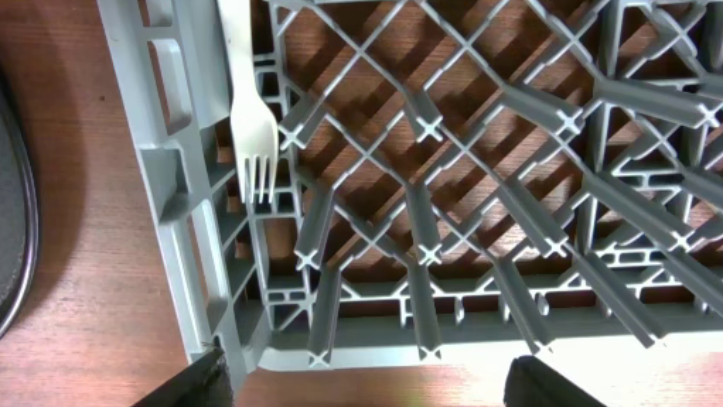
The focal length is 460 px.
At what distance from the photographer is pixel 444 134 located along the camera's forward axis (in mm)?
268

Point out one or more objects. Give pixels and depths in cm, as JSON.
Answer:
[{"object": "rack", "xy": [487, 168], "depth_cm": 25.8}, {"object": "white fork", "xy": [244, 91], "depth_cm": 23.4}]

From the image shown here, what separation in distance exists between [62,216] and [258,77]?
0.545ft

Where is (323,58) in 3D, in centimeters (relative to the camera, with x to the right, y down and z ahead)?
(-2.1, -8.0, 25.4)

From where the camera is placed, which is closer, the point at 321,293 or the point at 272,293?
the point at 321,293

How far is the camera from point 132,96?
0.545 ft

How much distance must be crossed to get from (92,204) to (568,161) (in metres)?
0.295

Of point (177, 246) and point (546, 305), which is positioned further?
point (546, 305)

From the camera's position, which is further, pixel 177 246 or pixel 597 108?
pixel 597 108

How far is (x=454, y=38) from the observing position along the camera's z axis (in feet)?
0.756

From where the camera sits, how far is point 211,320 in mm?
225

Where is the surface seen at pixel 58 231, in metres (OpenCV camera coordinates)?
(-0.197, 0.018, 0.300)

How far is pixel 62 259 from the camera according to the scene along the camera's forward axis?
308 mm

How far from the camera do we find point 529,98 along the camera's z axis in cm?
20.8

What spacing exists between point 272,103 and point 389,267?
0.126 meters

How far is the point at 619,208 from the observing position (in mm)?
232

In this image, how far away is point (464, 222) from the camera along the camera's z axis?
11.04 inches

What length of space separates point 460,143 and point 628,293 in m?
0.119
